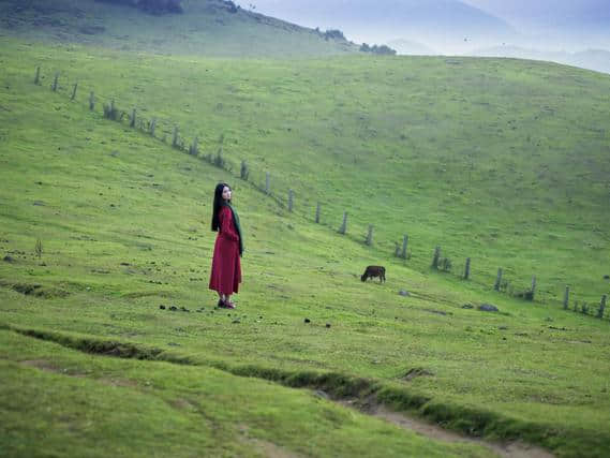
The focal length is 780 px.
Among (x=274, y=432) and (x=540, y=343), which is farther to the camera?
(x=540, y=343)

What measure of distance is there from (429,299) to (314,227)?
17.7m

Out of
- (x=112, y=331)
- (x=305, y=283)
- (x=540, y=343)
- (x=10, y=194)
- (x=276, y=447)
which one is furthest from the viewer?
(x=10, y=194)

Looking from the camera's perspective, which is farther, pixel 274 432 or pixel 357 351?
pixel 357 351

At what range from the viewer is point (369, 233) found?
184 ft

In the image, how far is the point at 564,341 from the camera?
25.7 meters

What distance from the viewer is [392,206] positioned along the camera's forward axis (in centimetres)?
6790

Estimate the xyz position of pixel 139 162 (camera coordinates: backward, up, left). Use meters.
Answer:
(-59.97, 5.11, 12.68)

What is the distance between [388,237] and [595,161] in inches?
1218

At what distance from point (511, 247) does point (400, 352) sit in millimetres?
43583

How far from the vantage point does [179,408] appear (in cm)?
1340

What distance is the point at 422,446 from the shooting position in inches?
505

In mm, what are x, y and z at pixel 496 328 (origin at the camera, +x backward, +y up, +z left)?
(-28669, -3669, -7062)

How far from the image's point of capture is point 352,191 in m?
69.8

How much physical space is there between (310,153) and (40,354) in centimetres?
6224

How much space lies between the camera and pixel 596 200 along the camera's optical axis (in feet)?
235

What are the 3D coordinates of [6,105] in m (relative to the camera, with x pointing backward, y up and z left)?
(-66.00, 10.41, 25.17)

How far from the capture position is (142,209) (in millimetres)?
47580

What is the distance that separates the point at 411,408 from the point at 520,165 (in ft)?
219

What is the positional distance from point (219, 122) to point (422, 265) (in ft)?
110

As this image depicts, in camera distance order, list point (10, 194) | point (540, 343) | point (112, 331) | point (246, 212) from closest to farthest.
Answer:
point (112, 331) → point (540, 343) → point (10, 194) → point (246, 212)

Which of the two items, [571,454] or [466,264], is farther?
[466,264]

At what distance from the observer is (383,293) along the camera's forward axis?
36.9m
